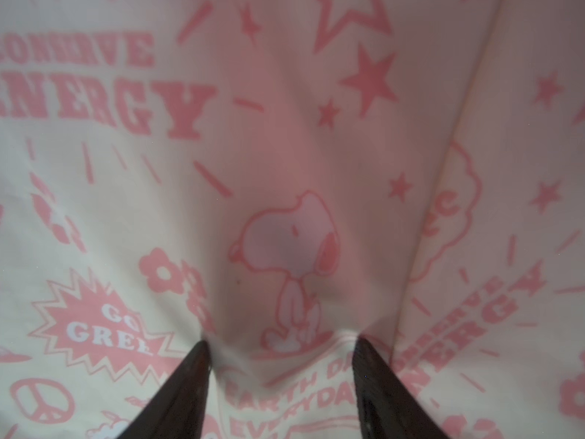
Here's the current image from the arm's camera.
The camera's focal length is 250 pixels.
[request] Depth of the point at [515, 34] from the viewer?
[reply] 6.7 cm
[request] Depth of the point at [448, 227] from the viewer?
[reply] 8.6 cm
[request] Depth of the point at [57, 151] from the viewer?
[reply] 6.8 cm
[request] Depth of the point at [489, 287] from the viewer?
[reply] 9.3 cm
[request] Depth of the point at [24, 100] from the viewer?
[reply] 6.2 cm
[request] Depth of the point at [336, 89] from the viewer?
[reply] 6.8 cm
